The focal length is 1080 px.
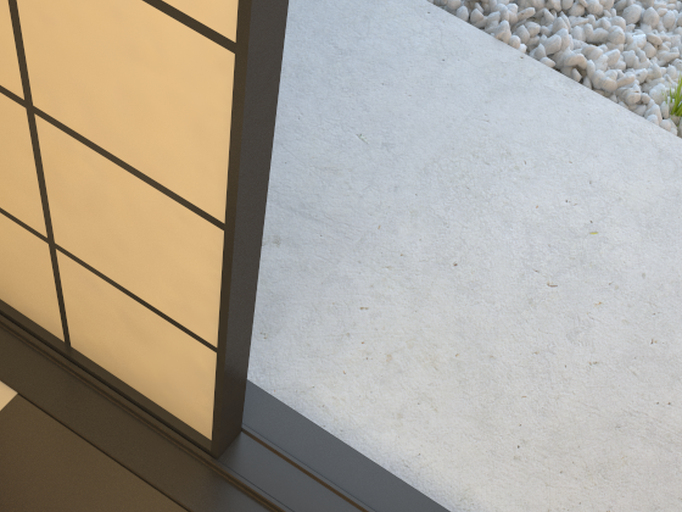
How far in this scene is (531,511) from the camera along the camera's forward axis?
1.83 metres

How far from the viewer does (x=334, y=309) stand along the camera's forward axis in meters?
2.04

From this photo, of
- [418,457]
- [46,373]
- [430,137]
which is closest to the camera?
[46,373]

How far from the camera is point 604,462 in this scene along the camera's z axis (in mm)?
1911

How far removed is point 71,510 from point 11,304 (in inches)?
14.6

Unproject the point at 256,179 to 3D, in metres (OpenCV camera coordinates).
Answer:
(-0.09, -0.08, 1.19)

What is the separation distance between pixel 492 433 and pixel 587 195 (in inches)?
24.5

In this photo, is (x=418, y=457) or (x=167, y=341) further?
(x=418, y=457)

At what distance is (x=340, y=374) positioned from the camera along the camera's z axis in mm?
1950

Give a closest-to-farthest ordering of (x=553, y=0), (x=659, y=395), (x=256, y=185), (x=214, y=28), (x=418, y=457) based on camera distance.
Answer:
(x=214, y=28) < (x=256, y=185) < (x=418, y=457) < (x=659, y=395) < (x=553, y=0)

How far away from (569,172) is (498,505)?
80 cm

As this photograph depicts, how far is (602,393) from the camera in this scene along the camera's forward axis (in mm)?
2001

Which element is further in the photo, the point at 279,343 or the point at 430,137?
the point at 430,137

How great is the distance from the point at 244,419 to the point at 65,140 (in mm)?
582

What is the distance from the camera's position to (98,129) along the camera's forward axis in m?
1.27

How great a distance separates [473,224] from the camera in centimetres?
221

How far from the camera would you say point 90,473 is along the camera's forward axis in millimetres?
1623

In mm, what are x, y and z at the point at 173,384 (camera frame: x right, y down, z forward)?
(-252, 191, 1600)

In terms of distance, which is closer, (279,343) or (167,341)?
(167,341)

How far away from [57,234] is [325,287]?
680 millimetres

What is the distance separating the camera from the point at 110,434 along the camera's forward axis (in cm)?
166

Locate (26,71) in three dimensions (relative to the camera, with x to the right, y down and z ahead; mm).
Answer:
(-363, -210, 1275)

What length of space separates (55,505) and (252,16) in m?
0.91
